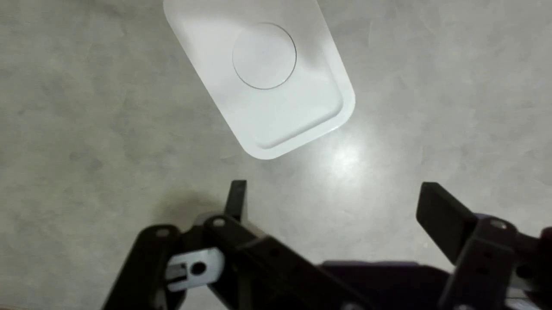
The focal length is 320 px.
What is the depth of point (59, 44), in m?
0.397
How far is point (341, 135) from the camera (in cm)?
44.2
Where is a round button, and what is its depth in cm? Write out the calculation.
Pixel: (263, 54)
Endpoints: (264, 23), (264, 89)
Apparent size = 89 − 23 = 66 px
Physical size ≈ 7.9 cm
Depth = focal length × physical size ÷ apparent size = 320 × 7.9 ÷ 66 = 38.3 cm
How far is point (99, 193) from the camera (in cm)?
47.1
